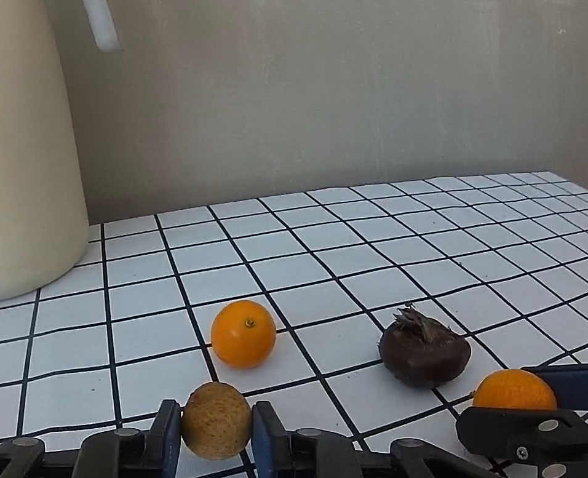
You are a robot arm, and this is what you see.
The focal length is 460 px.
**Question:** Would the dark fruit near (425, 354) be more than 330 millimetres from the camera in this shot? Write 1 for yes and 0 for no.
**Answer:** 0

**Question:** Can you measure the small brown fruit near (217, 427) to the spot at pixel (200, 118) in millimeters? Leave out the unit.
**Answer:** 331

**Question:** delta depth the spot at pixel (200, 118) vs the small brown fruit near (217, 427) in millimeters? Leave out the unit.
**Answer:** 278

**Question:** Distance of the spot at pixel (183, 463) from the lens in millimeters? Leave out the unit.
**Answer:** 160

